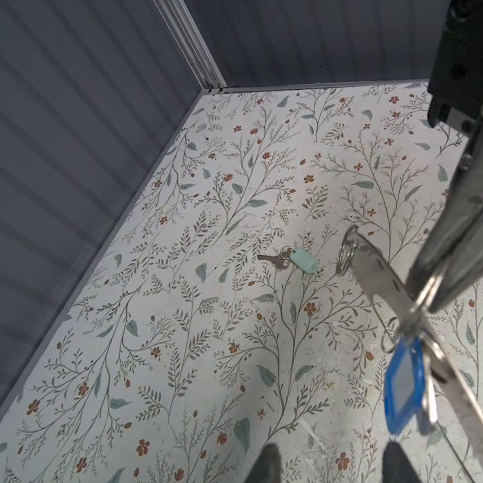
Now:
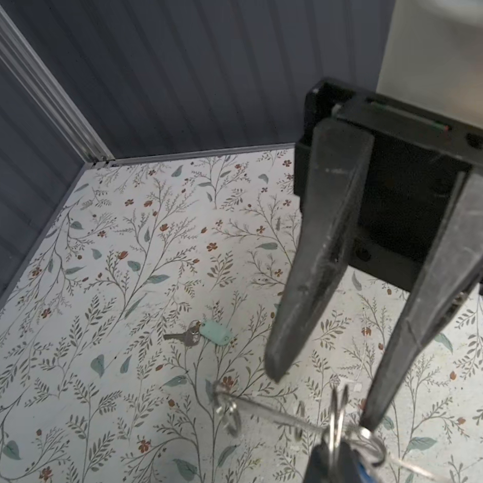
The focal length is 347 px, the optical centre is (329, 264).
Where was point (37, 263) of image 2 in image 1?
[159, 176]
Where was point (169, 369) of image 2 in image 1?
[259, 286]
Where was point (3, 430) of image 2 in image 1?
[127, 311]
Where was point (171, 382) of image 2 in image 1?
[261, 298]
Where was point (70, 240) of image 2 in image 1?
[185, 159]
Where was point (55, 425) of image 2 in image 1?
[164, 315]
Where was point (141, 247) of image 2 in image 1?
[245, 172]
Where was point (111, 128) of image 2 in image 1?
[227, 55]
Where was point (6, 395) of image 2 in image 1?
[130, 283]
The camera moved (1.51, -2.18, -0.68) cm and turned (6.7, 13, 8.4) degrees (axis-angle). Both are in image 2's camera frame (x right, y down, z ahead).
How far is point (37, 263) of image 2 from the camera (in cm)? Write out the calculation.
Match in image 1: (159, 176)
Lens distortion: small, but non-square pixels can throw off triangulation
Depth ≈ 57.1 cm
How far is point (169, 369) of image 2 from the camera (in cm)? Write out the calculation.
Match in image 1: (259, 286)
Lens distortion: small, but non-square pixels can throw off triangulation
Depth ≈ 43.6 cm
